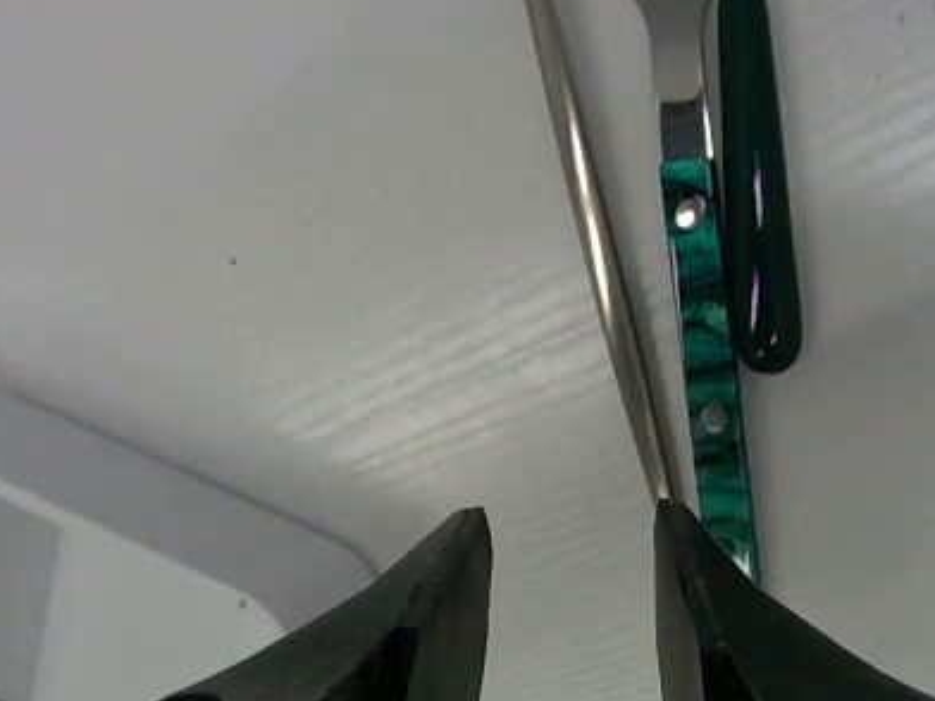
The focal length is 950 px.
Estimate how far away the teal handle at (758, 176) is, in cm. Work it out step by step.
Real span ≈ 1.4 cm
Opposite edges: (722, 180), (786, 173)
Apparent span = √((786 − 722)² + (180 − 173)²) = 64 px
Depth = focal length × real span / apparent span = 950 × 1.4 / 64 = 20.8 cm
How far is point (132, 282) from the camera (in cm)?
25.9
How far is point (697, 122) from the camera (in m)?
0.211
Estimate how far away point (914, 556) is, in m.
0.218
